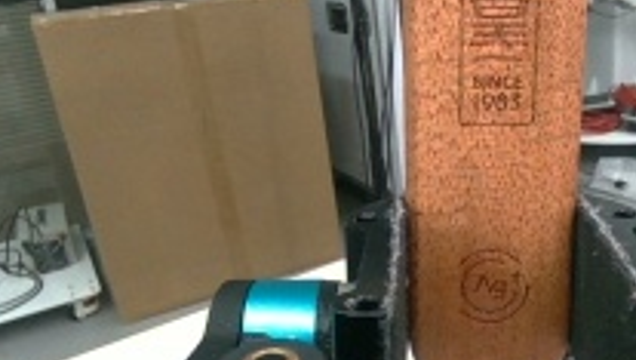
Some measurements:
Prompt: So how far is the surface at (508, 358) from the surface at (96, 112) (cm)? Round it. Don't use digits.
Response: Two hundred four centimetres

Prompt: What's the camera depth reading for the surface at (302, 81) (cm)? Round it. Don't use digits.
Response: Two hundred eighteen centimetres

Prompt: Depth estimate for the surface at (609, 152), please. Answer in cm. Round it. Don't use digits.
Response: Two hundred ninety-five centimetres

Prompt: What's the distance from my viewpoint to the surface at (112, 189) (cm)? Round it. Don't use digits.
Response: Two hundred eight centimetres

